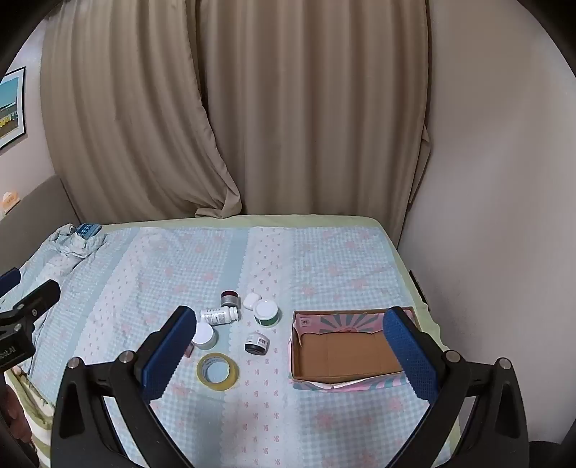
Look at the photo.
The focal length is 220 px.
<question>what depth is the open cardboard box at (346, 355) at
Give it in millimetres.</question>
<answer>506 mm from the camera.</answer>
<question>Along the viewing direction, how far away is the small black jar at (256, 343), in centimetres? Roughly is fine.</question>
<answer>The small black jar at (256, 343) sits about 50 cm away.</answer>
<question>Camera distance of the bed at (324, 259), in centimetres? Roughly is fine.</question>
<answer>Roughly 78 cm from the viewpoint.</answer>
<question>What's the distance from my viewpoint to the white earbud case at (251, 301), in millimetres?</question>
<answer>Somewhere near 650 mm.</answer>
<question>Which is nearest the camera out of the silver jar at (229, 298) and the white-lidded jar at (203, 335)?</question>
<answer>Going with the white-lidded jar.</answer>
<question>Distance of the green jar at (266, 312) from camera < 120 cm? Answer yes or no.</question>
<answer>Yes.</answer>
